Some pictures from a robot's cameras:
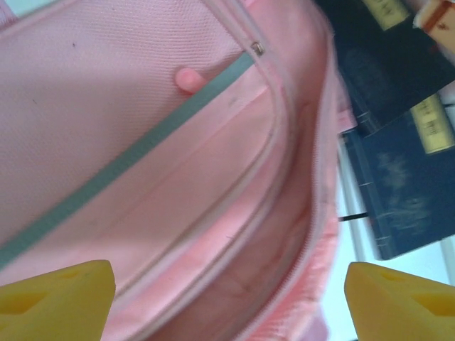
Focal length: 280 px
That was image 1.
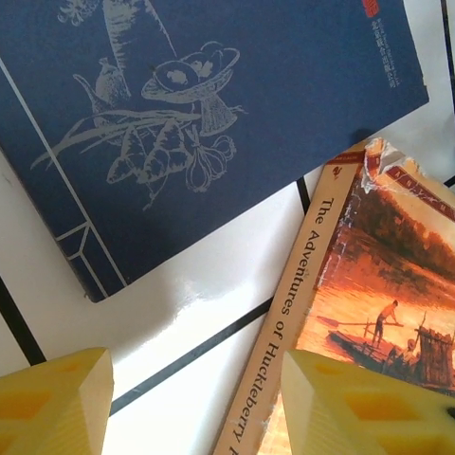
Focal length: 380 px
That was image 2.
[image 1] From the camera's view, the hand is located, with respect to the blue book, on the left.
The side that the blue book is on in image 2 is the left.
